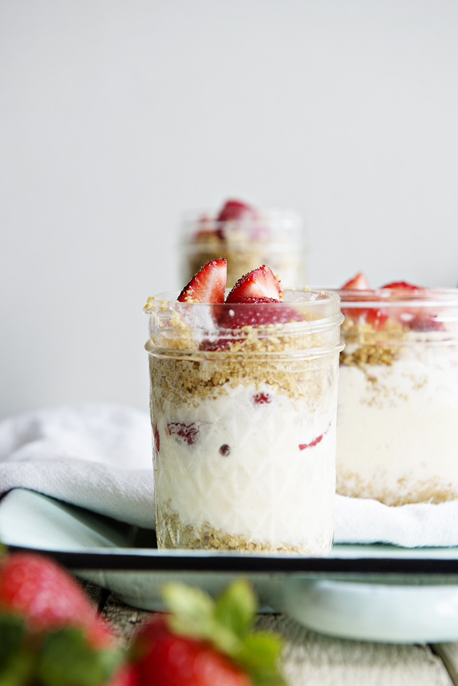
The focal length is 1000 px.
Question: The crumb topping at (240, 366) — how long is it?
1: 4.3 inches 2: 2.6 inches 3: 7.0 inches
Answer: 2

Question: The sliced strawberry at (256, 314) — how long is it?
1: 0.5 inches 2: 1.1 inches
Answer: 2

Question: The layered parfait dessert at (244, 413) — how long is it?
1: 4.1 inches 2: 8.5 inches
Answer: 1

